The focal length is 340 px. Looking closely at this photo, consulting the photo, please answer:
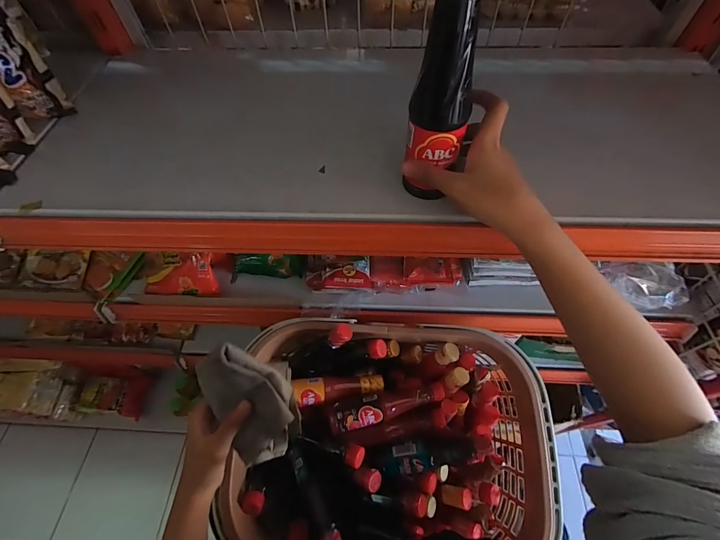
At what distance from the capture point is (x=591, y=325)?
0.913 feet

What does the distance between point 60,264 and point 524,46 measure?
0.813 meters

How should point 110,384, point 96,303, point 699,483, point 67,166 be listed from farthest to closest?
point 110,384 → point 96,303 → point 67,166 → point 699,483

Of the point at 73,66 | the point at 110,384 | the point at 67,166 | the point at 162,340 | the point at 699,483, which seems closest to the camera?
the point at 699,483

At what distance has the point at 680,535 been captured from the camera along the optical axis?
8.02 inches

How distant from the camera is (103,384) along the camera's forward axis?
39.74 inches

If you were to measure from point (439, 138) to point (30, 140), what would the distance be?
0.493 meters

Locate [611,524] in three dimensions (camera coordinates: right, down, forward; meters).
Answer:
(0.180, 0.182, 0.244)

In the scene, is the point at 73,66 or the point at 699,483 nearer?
the point at 699,483

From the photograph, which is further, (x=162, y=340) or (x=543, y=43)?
(x=162, y=340)

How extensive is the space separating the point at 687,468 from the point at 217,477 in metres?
0.395

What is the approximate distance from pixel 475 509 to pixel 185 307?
0.522 m

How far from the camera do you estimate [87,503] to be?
1.014 meters

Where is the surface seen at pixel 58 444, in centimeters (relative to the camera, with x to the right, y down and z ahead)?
(-106.2, 61.5, 120.1)

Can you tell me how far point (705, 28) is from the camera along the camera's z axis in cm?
47.8

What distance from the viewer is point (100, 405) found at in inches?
39.39

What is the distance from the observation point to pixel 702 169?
38.5cm

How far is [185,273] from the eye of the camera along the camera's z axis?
49.7cm

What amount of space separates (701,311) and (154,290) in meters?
0.828

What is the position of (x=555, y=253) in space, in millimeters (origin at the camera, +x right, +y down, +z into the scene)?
(157, -14, 275)

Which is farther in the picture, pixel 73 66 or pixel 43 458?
pixel 43 458

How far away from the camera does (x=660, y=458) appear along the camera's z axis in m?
0.233

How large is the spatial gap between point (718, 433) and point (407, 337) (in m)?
0.336
